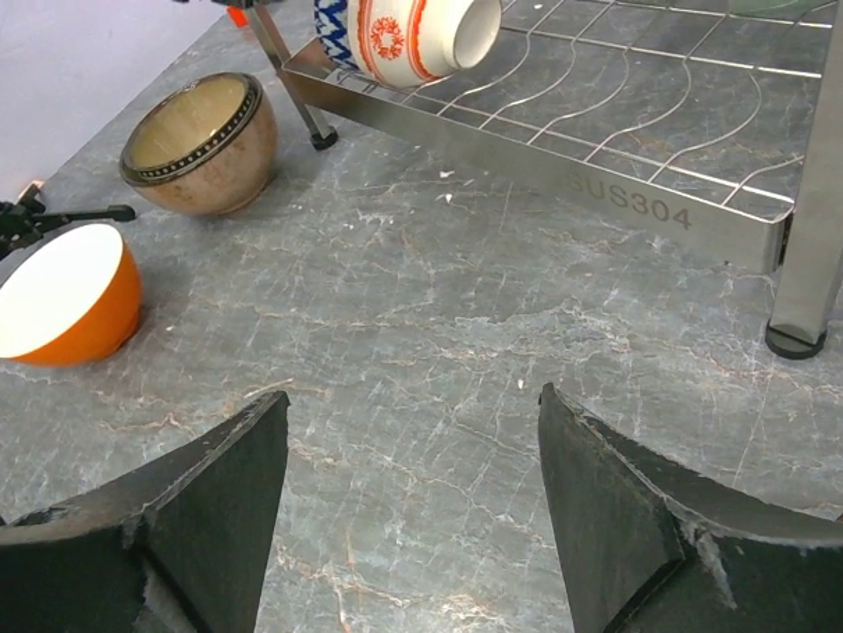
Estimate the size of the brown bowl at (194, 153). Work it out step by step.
Actual size ≈ 11.4 cm
Opposite edges: (137, 188), (272, 114)
Size in pixels = √((272 − 137)² + (188 − 114)²) = 154 px
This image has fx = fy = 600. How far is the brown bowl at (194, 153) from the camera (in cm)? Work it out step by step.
Distance from the camera = focal length × actual size ÷ size in pixels = 600 × 11.4 ÷ 154 = 44.4 cm
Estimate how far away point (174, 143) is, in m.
0.492
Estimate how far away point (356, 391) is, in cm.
34.0
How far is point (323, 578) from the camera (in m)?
0.284
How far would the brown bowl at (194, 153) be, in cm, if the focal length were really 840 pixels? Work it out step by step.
Distance from the camera = focal length × actual size ÷ size in pixels = 840 × 11.4 ÷ 154 = 62.2 cm
